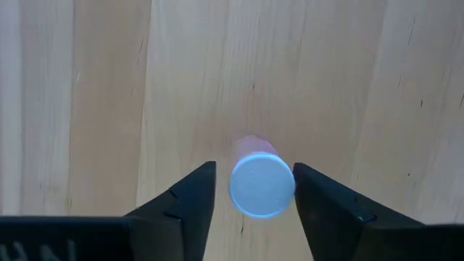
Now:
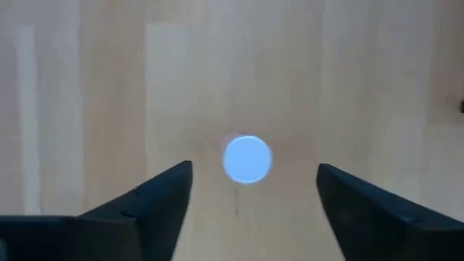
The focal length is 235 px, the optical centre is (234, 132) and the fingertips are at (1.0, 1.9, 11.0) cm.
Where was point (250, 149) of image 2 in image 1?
[268, 173]
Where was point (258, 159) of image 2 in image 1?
[275, 189]
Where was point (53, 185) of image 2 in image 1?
[34, 174]
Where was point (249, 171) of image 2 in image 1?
[261, 203]
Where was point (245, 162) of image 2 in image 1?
[257, 189]
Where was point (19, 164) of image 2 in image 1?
out of view
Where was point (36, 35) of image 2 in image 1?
out of view
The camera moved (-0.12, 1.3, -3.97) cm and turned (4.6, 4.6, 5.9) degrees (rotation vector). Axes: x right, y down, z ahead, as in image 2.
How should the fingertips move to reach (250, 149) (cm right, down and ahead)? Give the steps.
In image 1: (268, 173)
Lens distortion: small
With the camera's turn undone = (268, 173) rotated by (-4.6, -4.6, -5.9) degrees = (254, 189)
Disparity in y = 189 - 149 = 40 px
Pixels from centre = 189 - 132 = 57 px
Depth = (focal length * move down - pixels from centre * move ahead) / disparity = (235 * 1.3 - 57 * (-3.97)) / 40 = (305.5 - (-226.29)) / 40 = 531.79 / 40 = 13.3 cm
Right of the camera = (x - centre x) * depth / focal length = (250 - 234) * 13.3 / 235 = 0.9 cm
Down from the camera = (y - centre y) * depth / focal length = (149 - 132) * 13.3 / 235 = 1.0 cm
From the fingertips = (right, down, depth) - fingertips = (0.9, 1.0, 13.3) - (1.0, 1.9, 11.0) = (-0.1, -0.9, 2.3) cm
Between the fingers? no
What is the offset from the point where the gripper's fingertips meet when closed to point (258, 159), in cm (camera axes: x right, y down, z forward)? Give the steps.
In image 1: (275, 189)
Lens distortion: small
With the camera's turn undone = (275, 189) rotated by (-4.6, -4.6, -5.9) degrees = (263, 205)
Disparity in y = 205 - 159 = 46 px
Pixels from centre = 205 - 132 = 73 px
Depth = (focal length * move down - pixels from centre * move ahead) / disparity = (235 * 1.3 - 73 * (-3.97)) / 46 = (305.5 - (-289.81)) / 46 = 595.31 / 46 = 12.9 cm
Right of the camera = (x - centre x) * depth / focal length = (258 - 234) * 12.9 / 235 = 1.3 cm
Down from the camera = (y - centre y) * depth / focal length = (159 - 132) * 12.9 / 235 = 1.5 cm
From the fingertips = (right, down, depth) - fingertips = (1.3, 1.5, 12.9) - (1.0, 1.9, 11.0) = (0.3, -0.4, 1.9) cm
Between the fingers? no
